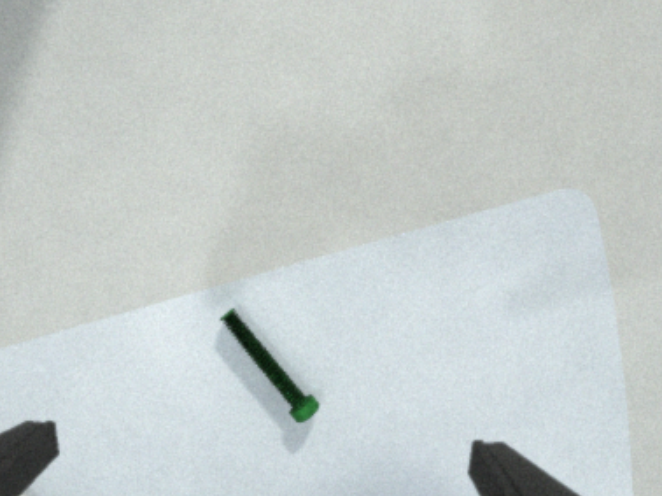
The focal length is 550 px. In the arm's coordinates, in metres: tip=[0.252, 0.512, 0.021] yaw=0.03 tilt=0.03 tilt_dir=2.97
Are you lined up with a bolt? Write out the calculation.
Bolt: pixel (272, 368)
Where the gripper would land: (285, 354)
Gap right in the picture ≈ -0.003 m
Gap up in the picture ≈ -0.003 m
Picture right, in the arm's axes = (cos(yaw), sin(yaw)) = (cos(0.03), sin(0.03)) = (1.000, 0.030)
Picture up, in the arm's axes = (-sin(yaw), cos(yaw)) = (-0.030, 1.000)
Move = gap right · picture right + gap up · picture up = -0.003 · (1.000, 0.030) + (-0.003) · (-0.030, 1.000) = (-0.003, -0.003) m
Goal = tip + move = (0.252, 0.512) + (-0.003, -0.003) = (0.249, 0.509) m
Distance to move = √((-0.003)² + (-0.003)²) = 0.004 m
Lined up (within 0.02 m)? 0.004 < 0.02, so yes
